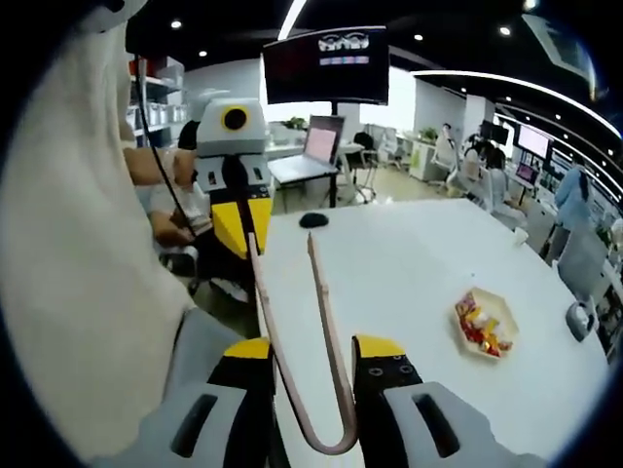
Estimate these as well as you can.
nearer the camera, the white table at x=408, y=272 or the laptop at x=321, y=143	the white table
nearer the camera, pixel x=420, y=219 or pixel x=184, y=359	pixel x=184, y=359
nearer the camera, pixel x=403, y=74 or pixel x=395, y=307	pixel x=395, y=307
